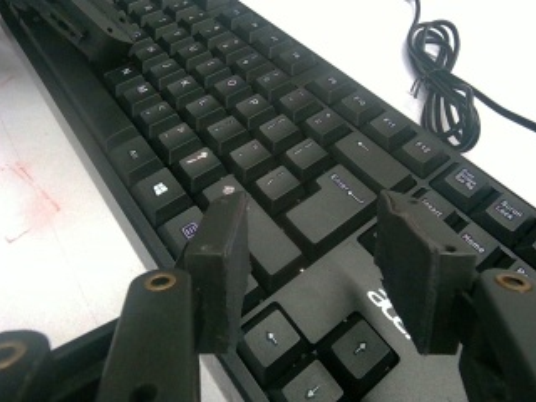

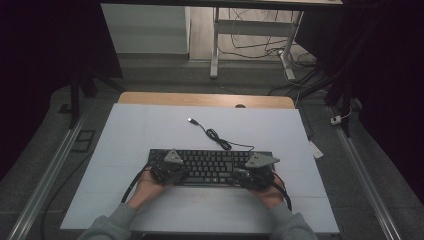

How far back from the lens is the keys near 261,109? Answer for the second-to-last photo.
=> Estimated at 0.169 meters.
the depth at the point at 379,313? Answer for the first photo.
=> Roughly 0.118 meters.
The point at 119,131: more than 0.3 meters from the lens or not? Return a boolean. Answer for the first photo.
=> false
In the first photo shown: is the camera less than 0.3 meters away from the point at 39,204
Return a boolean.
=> true
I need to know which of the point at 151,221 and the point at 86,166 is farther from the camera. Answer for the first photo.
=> The point at 86,166 is further away.
